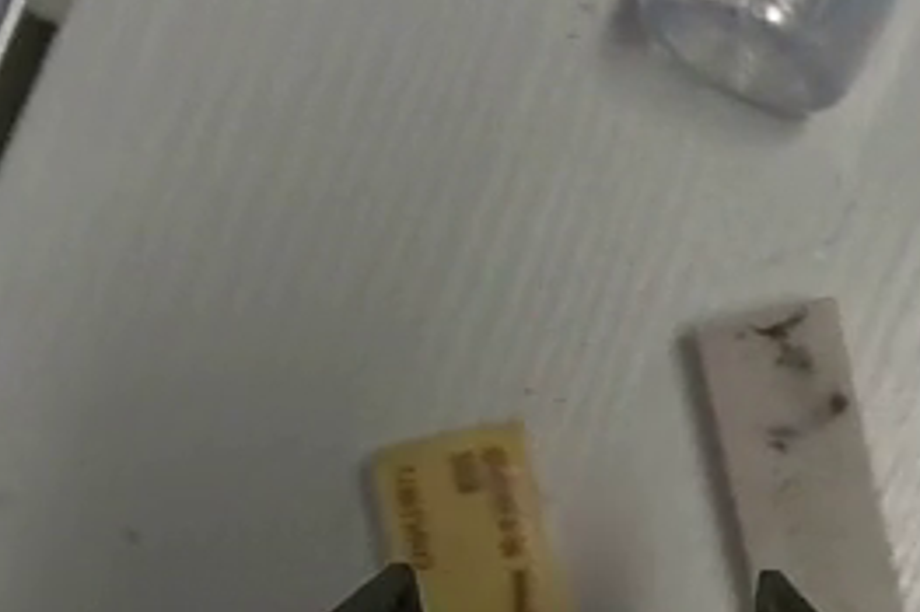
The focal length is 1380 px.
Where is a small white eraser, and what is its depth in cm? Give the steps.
Location: (771, 368)
Opposite edges: (733, 510), (874, 479)
Apparent size = √((874 − 733)² + (510 − 479)²) = 144 px
Real size ≈ 2.1 cm
Depth = focal length × real size / apparent size = 1380 × 2.1 / 144 = 20.1 cm
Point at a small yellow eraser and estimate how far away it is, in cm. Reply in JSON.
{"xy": [463, 508], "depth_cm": 19.3}
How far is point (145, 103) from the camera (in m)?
0.21
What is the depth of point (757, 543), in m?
0.19
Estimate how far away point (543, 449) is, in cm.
20.5
